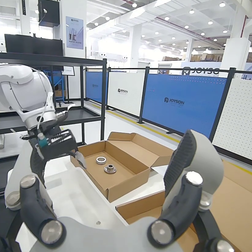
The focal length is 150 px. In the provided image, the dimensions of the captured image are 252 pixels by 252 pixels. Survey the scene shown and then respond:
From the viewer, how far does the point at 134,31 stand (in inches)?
208.52

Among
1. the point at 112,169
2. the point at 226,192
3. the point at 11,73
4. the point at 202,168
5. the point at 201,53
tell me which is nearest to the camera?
the point at 202,168

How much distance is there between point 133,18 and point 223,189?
216.60 inches

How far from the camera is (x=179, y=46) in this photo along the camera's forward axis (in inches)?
236.05

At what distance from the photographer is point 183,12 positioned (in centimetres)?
423.4

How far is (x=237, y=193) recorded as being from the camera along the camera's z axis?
437mm

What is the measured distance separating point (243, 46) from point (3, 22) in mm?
6725

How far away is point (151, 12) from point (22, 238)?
5.350 meters

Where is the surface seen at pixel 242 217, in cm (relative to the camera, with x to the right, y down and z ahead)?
(29.3, 23.0, 37.5)

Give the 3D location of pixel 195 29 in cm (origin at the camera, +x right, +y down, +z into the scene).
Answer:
(258.7, -361.5, 539.7)

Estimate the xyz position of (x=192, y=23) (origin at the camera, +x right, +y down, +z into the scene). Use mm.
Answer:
(2291, -3531, 4948)

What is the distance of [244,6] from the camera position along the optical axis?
2966 mm

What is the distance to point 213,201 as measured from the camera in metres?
0.421

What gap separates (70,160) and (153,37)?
6350 mm

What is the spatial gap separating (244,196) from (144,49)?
6.196m

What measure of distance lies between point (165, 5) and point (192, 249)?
488.6 centimetres

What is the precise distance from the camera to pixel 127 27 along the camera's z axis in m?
5.321

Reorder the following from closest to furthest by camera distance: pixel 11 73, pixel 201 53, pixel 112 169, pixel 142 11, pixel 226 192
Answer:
pixel 11 73, pixel 226 192, pixel 112 169, pixel 142 11, pixel 201 53

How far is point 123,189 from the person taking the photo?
51.9 centimetres

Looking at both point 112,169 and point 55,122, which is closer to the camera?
point 55,122

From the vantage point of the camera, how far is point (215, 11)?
3.970 m

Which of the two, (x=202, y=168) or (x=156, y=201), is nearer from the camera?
(x=202, y=168)
